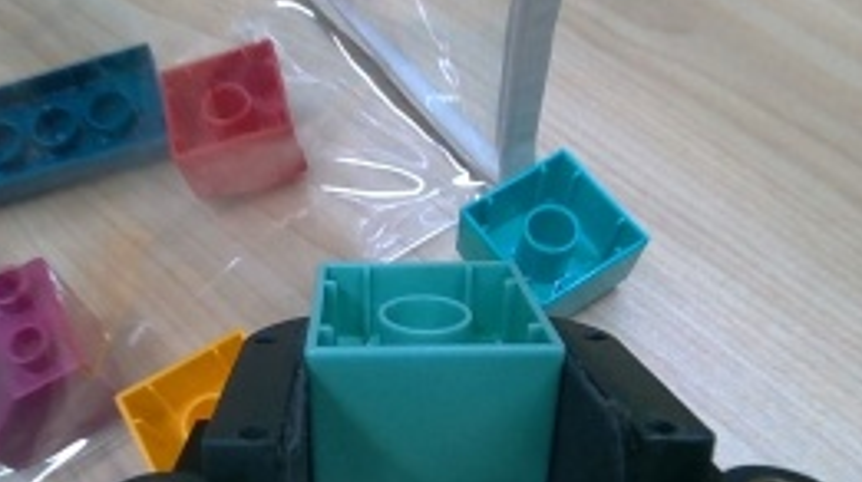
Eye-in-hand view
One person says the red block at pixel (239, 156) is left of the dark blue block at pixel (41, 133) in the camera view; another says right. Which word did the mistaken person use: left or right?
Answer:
Left
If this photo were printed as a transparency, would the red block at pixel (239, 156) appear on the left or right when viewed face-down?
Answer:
Right
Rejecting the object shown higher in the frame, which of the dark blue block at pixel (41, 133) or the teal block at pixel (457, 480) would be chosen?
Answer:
The teal block
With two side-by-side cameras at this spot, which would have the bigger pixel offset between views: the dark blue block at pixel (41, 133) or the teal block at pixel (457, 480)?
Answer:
The teal block
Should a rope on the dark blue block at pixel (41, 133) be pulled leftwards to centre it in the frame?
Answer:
No
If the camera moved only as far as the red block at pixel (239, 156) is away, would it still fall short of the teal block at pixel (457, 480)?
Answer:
No
